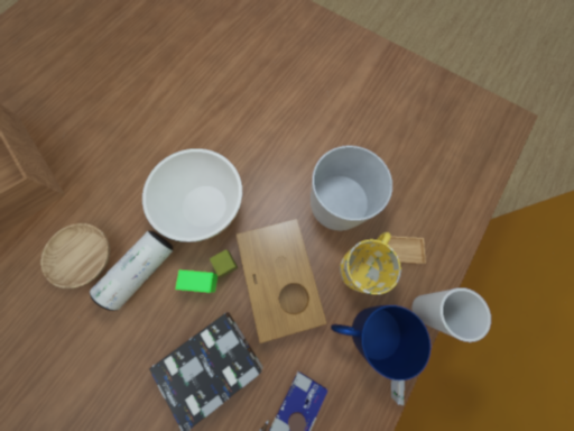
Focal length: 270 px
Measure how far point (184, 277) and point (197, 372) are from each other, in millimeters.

About 143 mm

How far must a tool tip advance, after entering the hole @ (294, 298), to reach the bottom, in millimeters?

About 28 mm

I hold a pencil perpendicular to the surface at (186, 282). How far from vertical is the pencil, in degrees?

About 0 deg

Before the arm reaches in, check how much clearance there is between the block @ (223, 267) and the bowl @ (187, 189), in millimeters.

About 31 mm

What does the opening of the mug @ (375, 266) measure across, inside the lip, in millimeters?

About 79 mm

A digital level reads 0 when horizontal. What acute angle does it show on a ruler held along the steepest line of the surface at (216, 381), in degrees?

About 0 deg

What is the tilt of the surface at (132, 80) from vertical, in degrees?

About 90 deg

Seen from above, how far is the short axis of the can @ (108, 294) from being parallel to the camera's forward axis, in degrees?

About 52 deg

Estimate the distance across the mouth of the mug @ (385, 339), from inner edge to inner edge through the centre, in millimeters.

About 94 mm

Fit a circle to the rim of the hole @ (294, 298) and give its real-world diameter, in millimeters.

About 50 mm

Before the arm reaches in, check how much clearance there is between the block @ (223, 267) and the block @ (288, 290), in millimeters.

About 12 mm

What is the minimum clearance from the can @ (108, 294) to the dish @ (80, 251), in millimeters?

About 16 mm

